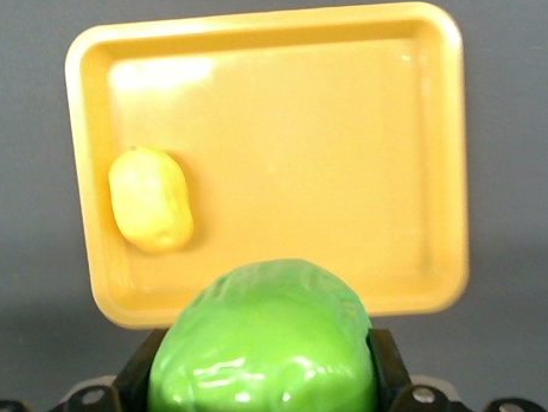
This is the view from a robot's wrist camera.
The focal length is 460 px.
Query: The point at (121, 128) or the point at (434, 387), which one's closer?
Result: point at (434, 387)
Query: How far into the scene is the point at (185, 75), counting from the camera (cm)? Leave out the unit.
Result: 41
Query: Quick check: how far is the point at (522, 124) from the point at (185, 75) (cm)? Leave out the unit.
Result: 31
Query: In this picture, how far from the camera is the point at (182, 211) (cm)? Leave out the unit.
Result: 39
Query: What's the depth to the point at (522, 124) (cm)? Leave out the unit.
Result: 40
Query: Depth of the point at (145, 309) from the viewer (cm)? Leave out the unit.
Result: 42
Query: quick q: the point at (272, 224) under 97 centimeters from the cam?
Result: Yes.
